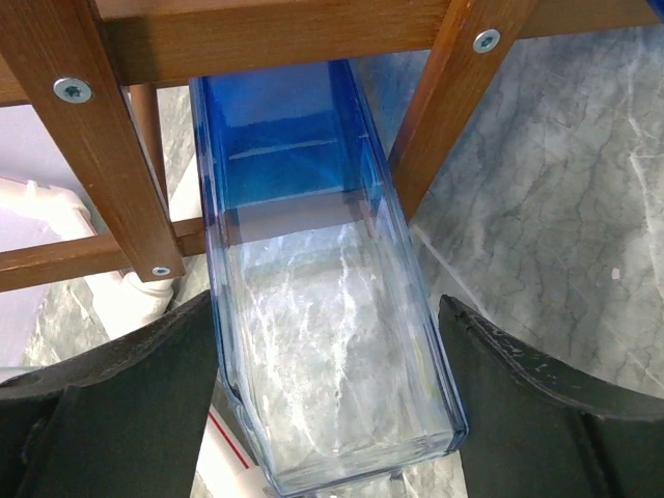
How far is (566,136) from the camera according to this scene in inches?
7.13

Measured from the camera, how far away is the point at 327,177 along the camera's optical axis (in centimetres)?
14.7

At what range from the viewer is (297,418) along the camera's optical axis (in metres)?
0.113

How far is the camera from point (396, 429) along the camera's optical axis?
0.112 m

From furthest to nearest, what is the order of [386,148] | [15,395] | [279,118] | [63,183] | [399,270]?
[63,183], [386,148], [279,118], [399,270], [15,395]

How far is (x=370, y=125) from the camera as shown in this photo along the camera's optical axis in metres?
0.155

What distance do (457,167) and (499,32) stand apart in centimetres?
9.6

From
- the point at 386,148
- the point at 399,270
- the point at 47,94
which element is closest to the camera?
the point at 47,94

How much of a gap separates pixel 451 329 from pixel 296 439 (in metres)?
0.055

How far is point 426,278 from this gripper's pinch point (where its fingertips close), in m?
0.075

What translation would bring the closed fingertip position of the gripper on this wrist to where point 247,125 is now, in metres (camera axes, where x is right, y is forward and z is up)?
(-0.030, 0.004, 0.060)

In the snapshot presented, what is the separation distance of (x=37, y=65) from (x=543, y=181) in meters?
0.174

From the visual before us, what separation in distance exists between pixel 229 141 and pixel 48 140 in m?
0.365

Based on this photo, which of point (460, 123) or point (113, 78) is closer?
point (113, 78)

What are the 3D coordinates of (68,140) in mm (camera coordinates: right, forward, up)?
(-67, 117, 28)

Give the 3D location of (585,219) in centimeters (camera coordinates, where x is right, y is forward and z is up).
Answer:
(10.0, 17.1, 1.2)

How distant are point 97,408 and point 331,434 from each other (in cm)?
5.7

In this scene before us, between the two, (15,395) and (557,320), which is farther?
(557,320)

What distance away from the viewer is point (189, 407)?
0.378 feet

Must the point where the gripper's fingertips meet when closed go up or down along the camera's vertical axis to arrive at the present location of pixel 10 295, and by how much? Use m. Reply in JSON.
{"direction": "down", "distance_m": 0.028}

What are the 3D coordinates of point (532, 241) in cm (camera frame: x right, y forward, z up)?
(8.4, 18.2, 0.3)

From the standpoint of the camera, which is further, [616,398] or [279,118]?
[279,118]

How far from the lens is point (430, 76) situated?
0.133 m

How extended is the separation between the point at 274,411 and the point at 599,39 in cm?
19.1

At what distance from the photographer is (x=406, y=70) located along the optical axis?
0.237 m

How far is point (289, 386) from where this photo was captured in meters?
0.116

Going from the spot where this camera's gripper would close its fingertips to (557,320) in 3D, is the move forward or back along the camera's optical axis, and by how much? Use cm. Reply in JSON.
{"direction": "forward", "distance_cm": 2.2}
